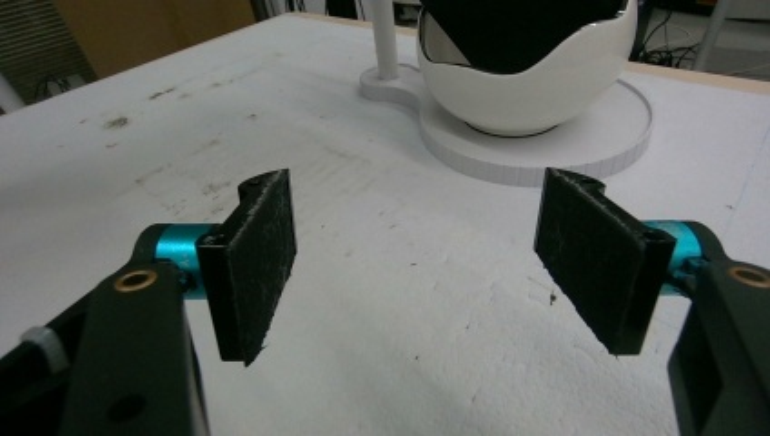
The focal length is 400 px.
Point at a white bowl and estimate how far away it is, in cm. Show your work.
Location: (525, 86)
Endpoints: (422, 68), (621, 68)
Size in pixels = 621 − 422 = 199 px
True size ≈ 11.8 cm
Depth = focal length × true size / size in pixels = 400 × 11.8 / 199 = 23.7 cm
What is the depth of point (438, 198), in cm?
25.3
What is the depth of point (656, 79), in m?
0.34
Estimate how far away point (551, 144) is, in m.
0.26
